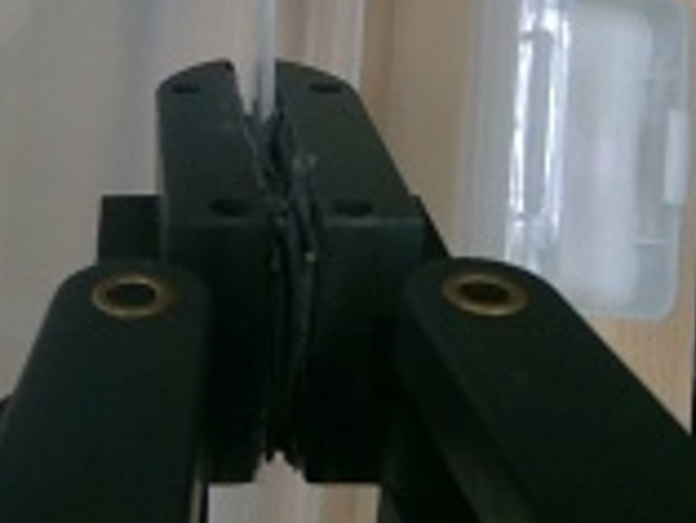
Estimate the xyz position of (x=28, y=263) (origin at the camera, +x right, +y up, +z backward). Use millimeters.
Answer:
(-76, -1, -223)

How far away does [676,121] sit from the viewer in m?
0.213

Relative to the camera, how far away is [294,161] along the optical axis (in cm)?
9.9

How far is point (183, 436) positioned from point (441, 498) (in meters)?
0.026

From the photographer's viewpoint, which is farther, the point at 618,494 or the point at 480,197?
the point at 480,197

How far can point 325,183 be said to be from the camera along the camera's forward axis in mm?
92

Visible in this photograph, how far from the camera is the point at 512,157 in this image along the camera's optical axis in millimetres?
182

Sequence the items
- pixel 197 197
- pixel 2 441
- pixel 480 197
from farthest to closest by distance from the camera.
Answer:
1. pixel 480 197
2. pixel 197 197
3. pixel 2 441

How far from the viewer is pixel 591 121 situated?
0.212m

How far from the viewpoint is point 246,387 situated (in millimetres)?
88

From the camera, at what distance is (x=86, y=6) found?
215 mm

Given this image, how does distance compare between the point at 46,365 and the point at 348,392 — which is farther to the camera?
the point at 348,392

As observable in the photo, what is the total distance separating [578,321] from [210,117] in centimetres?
4.9

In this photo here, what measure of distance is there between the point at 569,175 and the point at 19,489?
0.556 ft

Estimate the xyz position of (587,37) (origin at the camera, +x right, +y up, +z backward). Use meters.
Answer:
(0.049, 0.047, -0.208)

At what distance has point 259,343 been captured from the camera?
88 mm

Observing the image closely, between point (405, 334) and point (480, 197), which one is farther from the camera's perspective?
point (480, 197)

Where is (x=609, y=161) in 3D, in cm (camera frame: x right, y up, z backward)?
(5.4, 2.2, -21.4)

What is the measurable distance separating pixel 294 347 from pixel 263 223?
0.012 metres

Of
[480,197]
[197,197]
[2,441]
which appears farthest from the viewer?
[480,197]

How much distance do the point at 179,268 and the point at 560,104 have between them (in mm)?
117

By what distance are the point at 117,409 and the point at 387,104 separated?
21.9 cm

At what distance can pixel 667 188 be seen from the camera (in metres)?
0.214
